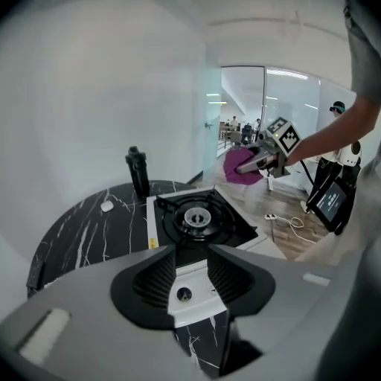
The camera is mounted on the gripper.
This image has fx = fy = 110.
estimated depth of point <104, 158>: 649 millimeters
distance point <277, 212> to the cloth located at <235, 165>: 1918 millimeters
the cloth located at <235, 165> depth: 279 millimeters
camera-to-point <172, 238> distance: 215 millimeters
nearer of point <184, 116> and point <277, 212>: point <184, 116>
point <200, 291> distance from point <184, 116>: 1531 millimeters
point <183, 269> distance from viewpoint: 162 millimeters
